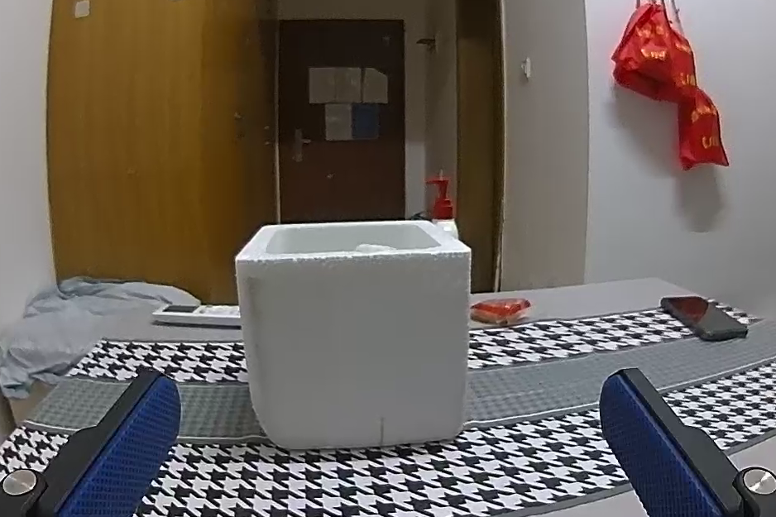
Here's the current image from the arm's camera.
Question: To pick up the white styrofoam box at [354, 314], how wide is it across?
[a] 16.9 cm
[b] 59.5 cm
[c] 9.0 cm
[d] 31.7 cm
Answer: [a] 16.9 cm

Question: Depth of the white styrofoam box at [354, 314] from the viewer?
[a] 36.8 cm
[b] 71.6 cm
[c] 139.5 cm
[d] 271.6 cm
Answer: [a] 36.8 cm

